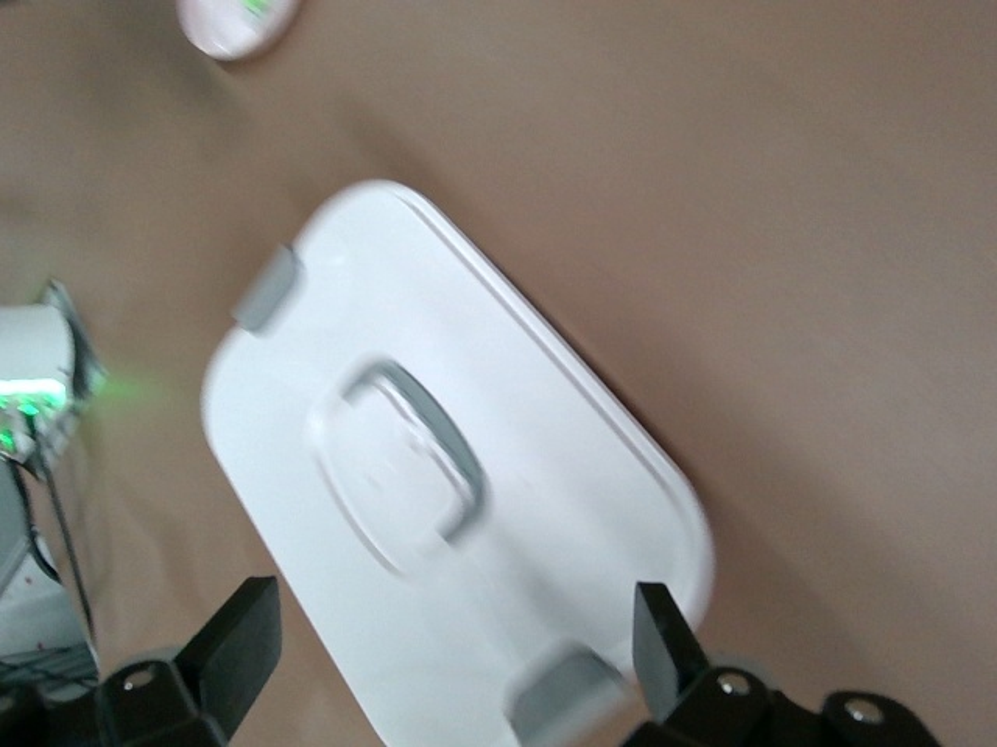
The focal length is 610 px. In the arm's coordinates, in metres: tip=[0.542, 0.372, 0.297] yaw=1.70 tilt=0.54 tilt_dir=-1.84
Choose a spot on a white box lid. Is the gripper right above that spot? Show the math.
White box lid: pixel (452, 467)
Going straight down, the gripper lands at: (621, 520)
Error right in the image ≈ -0.112 m
Error up in the image ≈ 0.022 m
Image right, in the arm's axes = (cos(yaw), sin(yaw)) = (cos(1.70), sin(1.70)) = (-0.129, 0.992)
Image up, in the arm's axes = (-sin(yaw), cos(yaw)) = (-0.992, -0.129)
Move = error right × image right + error up × image up = -0.112 × (-0.129, 0.992) + 0.022 × (-0.992, -0.129) = (-0.007, -0.114) m
Goal = tip + move = (0.542, 0.372) + (-0.007, -0.114) = (0.535, 0.258) m
Distance to move = √((-0.007)² + (-0.114)²) = 0.114 m
Lined up (within 0.02 m)? 0.114 ≥ 0.02, so no
